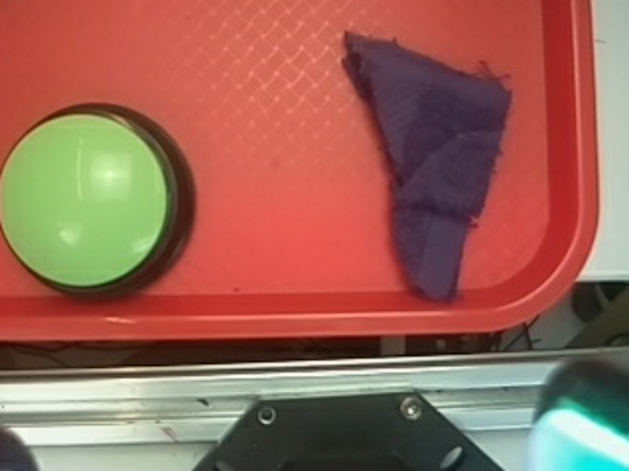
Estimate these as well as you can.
The spot at 194,152 lies at roughly 309 mm from the camera.
The depth of the spot at 279,416 is 281 mm.
From the spot at 507,40 to the spot at 515,253 it is 106 mm.
Between the spot at 194,152 and the spot at 279,416, the distance is 128 mm.
